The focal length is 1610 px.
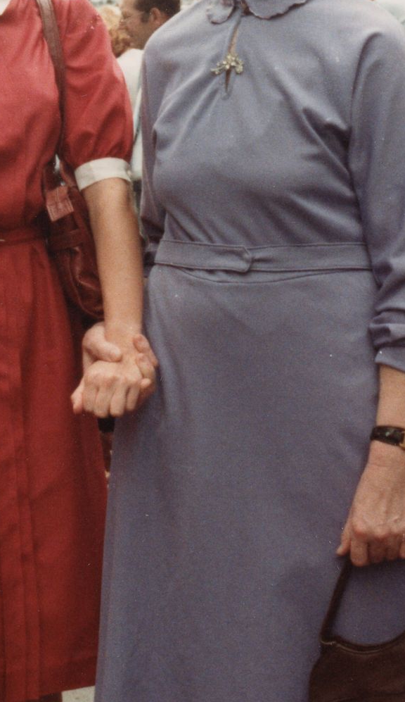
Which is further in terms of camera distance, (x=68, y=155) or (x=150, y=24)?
(x=150, y=24)

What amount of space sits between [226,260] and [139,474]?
0.40m

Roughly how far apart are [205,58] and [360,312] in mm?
503

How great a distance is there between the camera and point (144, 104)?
284cm

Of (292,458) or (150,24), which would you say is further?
(150,24)

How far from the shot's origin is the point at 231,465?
2.62 meters

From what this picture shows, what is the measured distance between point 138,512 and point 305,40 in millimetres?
830

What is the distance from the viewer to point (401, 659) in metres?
2.57

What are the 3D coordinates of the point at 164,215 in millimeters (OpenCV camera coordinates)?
(-66, -237, 2825)

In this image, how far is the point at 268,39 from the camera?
2.61 m

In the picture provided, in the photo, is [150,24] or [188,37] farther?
[150,24]

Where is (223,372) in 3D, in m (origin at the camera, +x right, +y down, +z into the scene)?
(0.03, 0.04, 2.63)

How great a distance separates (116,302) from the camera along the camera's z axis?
280cm

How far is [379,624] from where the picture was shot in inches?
104

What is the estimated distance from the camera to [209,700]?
2685mm

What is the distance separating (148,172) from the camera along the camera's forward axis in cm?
280

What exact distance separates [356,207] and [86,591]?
2.92ft

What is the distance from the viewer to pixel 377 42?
2.50 metres

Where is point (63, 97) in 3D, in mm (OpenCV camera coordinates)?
(-250, -455, 2889)

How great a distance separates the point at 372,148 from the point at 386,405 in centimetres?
40

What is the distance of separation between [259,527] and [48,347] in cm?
54
